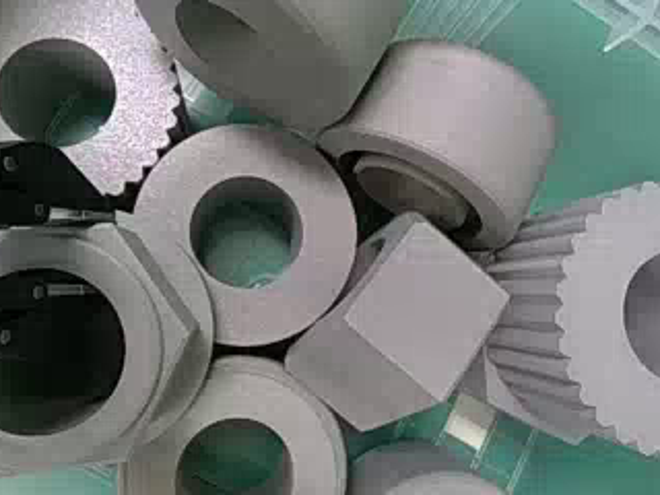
The estimated depth of the ridged gear at (533, 308) from the camera is eighteen centimetres.
Between pixel (516, 469) and pixel (83, 166), the one more in the foreground is pixel (83, 166).
The camera is separated from pixel (126, 67) by nineteen centimetres.
Pixel (557, 180) sits twenty-two centimetres from the camera.
Measured in 3D, the distance from pixel (126, 67) to the ridged gear at (533, 308) is twenty centimetres.
The range from the camera to pixel (566, 318) is seventeen centimetres.
Taking depth into account, pixel (516, 469) and pixel (390, 361) are sixteen centimetres apart.
